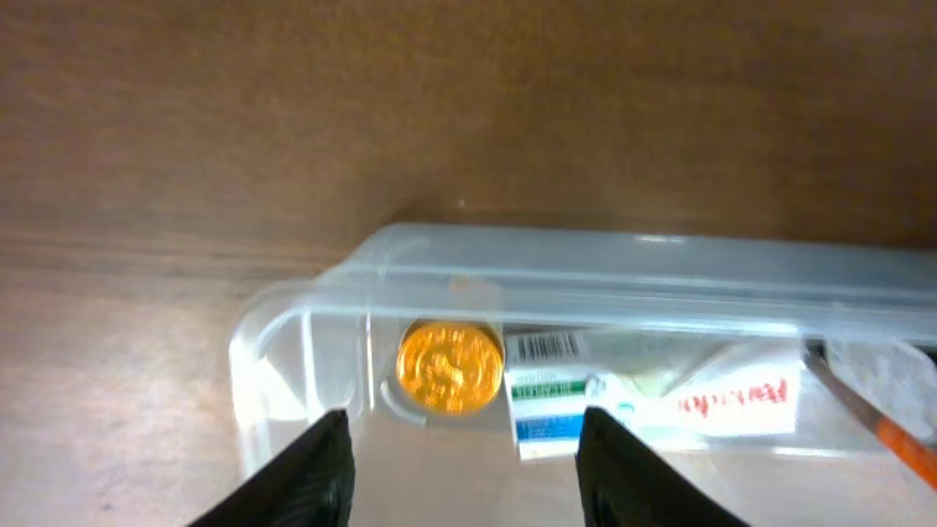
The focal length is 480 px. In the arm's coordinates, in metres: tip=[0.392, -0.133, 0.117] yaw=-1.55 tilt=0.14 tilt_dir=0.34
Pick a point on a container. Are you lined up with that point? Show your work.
Container: at (529, 280)
Where the gripper would land: (480, 250)
Error right in the image ≈ 0.022 m
Error up in the image ≈ -0.013 m
Image right, in the arm's axes = (cos(yaw), sin(yaw)) = (cos(-1.55), sin(-1.55)) = (0.021, -1.000)
Image up, in the arm's axes = (-sin(yaw), cos(yaw)) = (1.000, 0.021)
Move = error right × image right + error up × image up = 0.022 × (0.021, -1.000) + (-0.013) × (1.000, 0.021) = (-0.013, -0.022) m
New position = tip + move = (0.392, -0.133) + (-0.013, -0.022) = (0.379, -0.155) m
Length of the move = √((-0.013)² + (-0.022)²) = 0.026 m
Lined up (within 0.02 m)? 0.026 ≥ 0.02, so no
